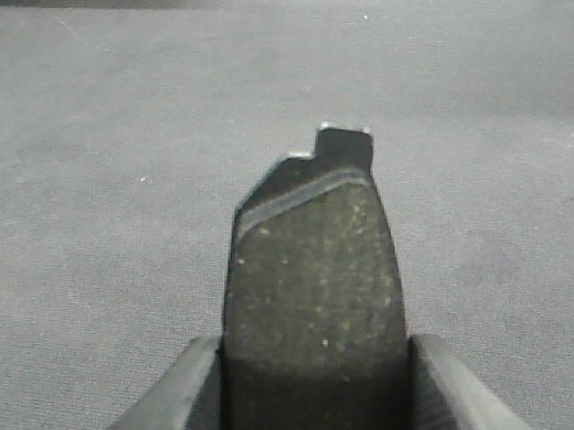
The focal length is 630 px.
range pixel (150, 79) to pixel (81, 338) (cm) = 40.4
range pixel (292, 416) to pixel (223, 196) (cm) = 45.1
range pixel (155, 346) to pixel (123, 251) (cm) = 11.0
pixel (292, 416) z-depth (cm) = 11.8
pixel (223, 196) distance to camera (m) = 0.562
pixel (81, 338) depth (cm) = 44.6
